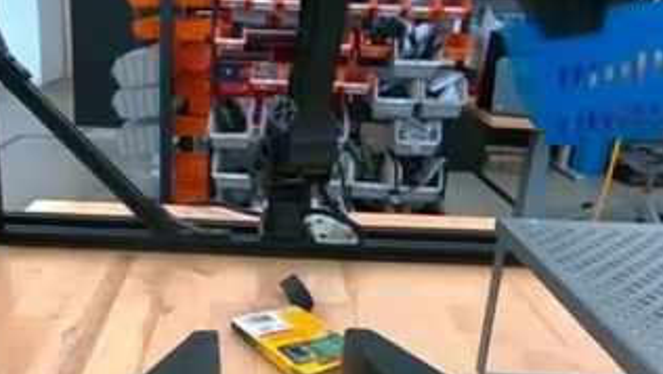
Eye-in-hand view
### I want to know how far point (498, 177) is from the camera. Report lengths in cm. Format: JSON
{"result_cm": 464.9}

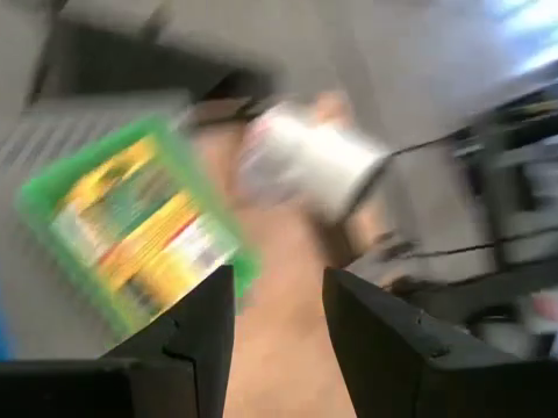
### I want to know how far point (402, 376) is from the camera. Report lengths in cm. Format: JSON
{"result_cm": 6.6}

